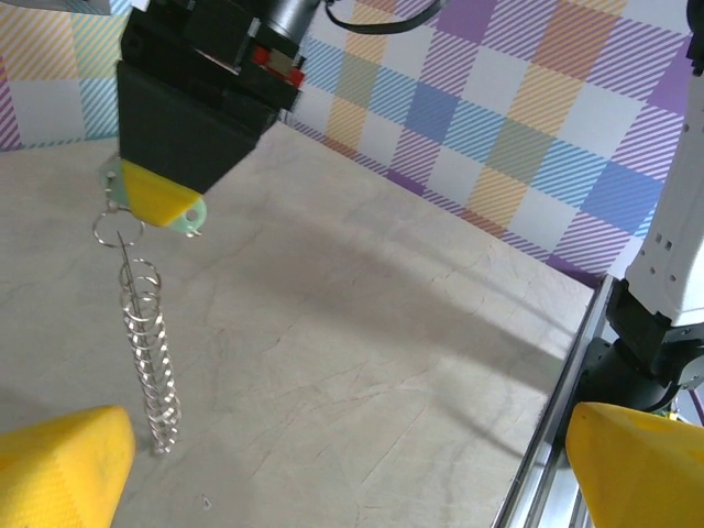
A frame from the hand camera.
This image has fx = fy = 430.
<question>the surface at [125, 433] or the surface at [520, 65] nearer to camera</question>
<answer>The surface at [125, 433] is closer.</answer>
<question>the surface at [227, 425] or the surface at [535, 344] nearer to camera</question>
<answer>The surface at [227, 425] is closer.</answer>
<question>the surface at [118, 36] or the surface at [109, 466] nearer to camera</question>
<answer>The surface at [109, 466] is closer.</answer>
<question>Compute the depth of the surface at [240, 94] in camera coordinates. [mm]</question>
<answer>176 millimeters, roughly.</answer>
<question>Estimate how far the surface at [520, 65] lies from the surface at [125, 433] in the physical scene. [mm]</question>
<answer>Close to 765 millimeters.</answer>
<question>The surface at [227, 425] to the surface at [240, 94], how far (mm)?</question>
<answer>Around 256 millimeters, point to point.</answer>
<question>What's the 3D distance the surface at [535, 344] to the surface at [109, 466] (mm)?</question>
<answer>I get 510 millimeters.</answer>
